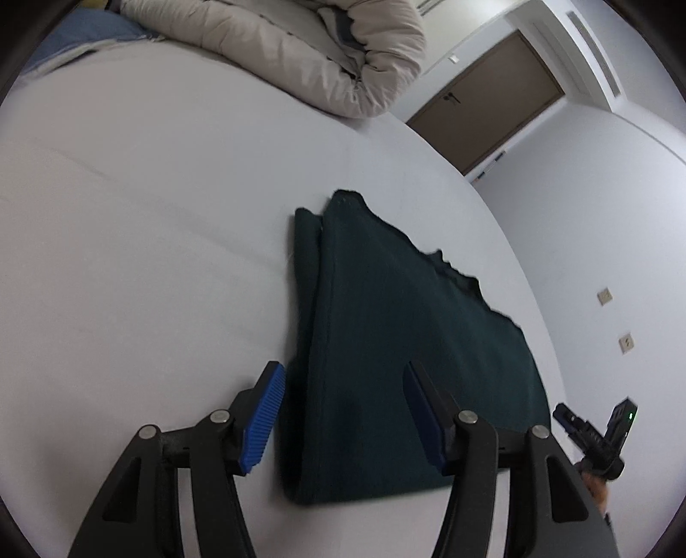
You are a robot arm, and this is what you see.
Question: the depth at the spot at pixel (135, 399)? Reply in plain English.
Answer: Estimated at 3.6 in.

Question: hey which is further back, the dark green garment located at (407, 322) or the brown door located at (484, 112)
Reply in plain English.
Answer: The brown door, by depth.

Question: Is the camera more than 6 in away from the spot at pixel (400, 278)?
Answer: Yes.

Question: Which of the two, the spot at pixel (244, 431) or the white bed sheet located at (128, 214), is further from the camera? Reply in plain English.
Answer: The white bed sheet located at (128, 214) is deeper.

